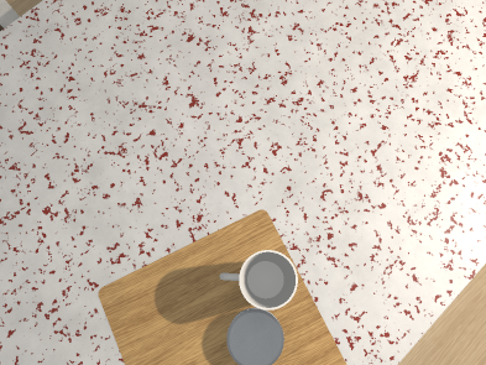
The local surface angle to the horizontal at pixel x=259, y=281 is 0°.
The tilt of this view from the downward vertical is 17°.
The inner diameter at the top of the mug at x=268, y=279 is 72 millimeters.
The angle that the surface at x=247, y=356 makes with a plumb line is 90°.
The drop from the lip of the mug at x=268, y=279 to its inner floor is 99 millimeters.
